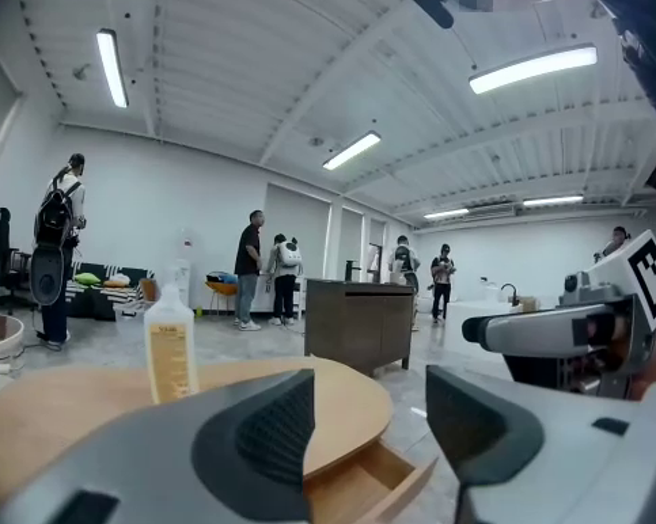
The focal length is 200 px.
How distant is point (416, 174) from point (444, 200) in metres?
1.154

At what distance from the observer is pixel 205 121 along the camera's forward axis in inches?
102.52

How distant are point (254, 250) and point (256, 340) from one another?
1112mm

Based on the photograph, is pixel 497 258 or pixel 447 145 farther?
pixel 497 258

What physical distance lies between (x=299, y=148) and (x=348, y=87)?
1493mm

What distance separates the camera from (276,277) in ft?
10.131

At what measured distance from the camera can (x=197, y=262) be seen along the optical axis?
3.099 meters

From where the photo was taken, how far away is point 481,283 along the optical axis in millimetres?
4075

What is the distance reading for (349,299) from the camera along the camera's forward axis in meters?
1.199

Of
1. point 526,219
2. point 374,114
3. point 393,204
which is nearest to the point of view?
point 374,114

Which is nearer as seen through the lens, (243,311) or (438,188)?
(243,311)

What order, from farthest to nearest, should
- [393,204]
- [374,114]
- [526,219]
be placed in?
[393,204] > [526,219] > [374,114]

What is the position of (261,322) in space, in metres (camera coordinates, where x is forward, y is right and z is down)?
(3.026, -1.015, 0.893)

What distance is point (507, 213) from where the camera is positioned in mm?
3421

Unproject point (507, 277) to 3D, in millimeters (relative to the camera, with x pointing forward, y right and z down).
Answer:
(3599, 4072, 333)

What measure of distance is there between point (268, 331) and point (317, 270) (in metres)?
2.013

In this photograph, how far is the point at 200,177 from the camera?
312.2 centimetres

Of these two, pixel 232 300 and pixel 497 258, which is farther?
pixel 497 258

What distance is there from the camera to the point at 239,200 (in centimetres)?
349.9

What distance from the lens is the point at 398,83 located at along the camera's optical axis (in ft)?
5.606

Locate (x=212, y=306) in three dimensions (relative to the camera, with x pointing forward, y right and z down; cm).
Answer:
(318.0, -188.0, 68.8)

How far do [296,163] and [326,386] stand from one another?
3.935 meters

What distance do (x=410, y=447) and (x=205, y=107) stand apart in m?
3.940
